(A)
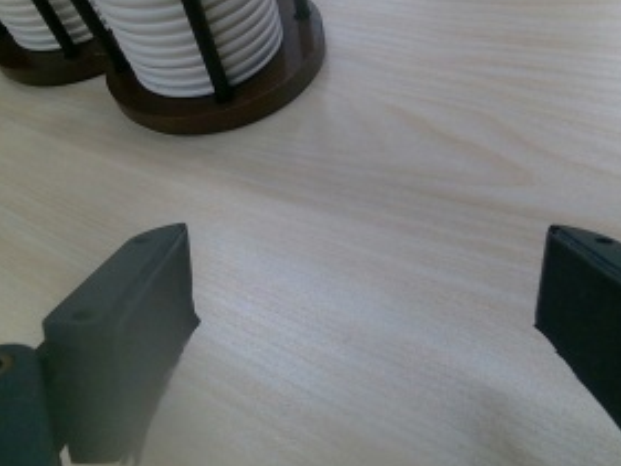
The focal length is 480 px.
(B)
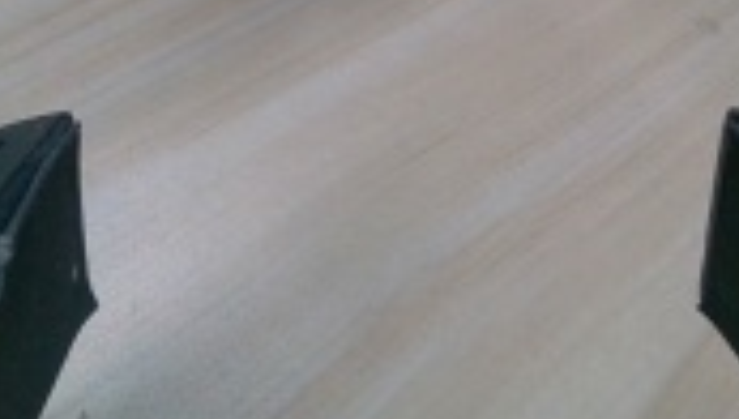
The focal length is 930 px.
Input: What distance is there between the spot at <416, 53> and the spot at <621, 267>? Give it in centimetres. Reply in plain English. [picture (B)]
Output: Straight-line distance, the spot at <416, 53> to the spot at <621, 267>: 5.6 cm.
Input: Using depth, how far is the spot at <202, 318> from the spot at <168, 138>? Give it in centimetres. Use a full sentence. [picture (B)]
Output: The actual distance between the spot at <202, 318> and the spot at <168, 138> is close to 3.2 cm.
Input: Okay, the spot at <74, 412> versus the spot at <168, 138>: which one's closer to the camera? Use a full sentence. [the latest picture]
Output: Of the spot at <74, 412> and the spot at <168, 138>, the lower depth value goes to the spot at <74, 412>.
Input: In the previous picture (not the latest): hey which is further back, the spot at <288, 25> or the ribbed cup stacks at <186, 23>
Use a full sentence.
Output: Comparing the spot at <288, 25> with the ribbed cup stacks at <186, 23>, the object at greater depth is the spot at <288, 25>.
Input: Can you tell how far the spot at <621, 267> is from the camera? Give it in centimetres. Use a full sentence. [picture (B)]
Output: Relative to the camera, the spot at <621, 267> sits at a depth of 17.5 cm.
